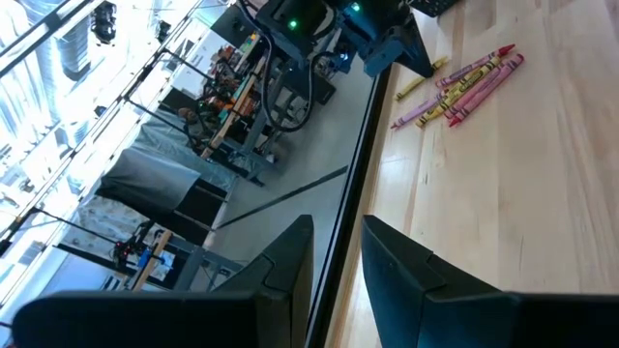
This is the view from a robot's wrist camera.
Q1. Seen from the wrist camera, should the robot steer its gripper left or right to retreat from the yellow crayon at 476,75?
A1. Left

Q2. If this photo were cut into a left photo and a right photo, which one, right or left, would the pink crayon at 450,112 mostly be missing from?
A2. Left

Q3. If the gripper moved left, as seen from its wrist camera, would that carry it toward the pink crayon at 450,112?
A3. No

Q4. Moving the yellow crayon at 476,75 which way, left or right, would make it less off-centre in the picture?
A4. Left

